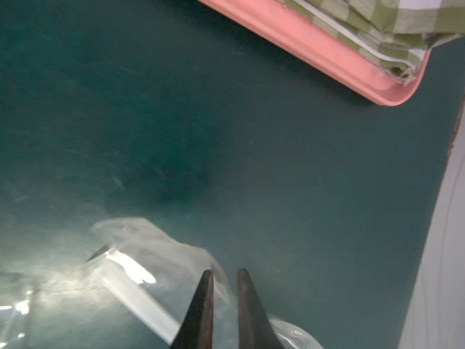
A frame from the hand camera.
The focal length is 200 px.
**What is the green checked cloth seen at (375, 26)'s position relative to the fingertips, in the tool frame? Roughly is fine. Answer in a sentence.**
Go 4 inches to the right, 4 inches up and 5 inches forward.

**What's the remaining forward stroke to the pink tray seen at (314, 45)? Roughly is fine. Tell me briefly.**
About 4 inches.

**how far should the hand go to the side and up or down to be in front of the pink tray seen at (314, 45)
Roughly is fine. Answer in a sentence.**
The move is 2 inches to the right and 4 inches up.

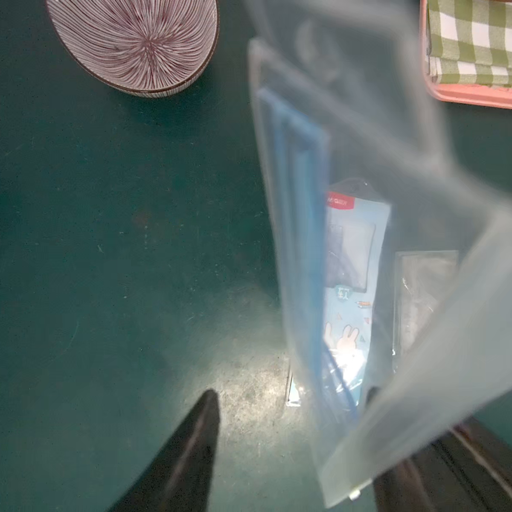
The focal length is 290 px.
**What is the bowl seen at (133, 39)'s position relative to the fingertips, in the tool frame? Roughly is fine. Answer in a sentence.**
Go 5 inches to the left, 5 inches up and 8 inches forward.

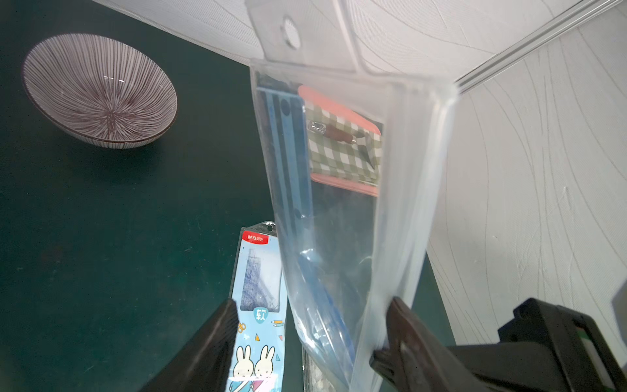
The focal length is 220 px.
**What is the striped bowl seen at (98, 91)'s position relative to the fingertips, in the tool frame? Roughly is fine. Answer in a sentence.**
Go 9 inches to the left, 3 inches up and 8 inches forward.

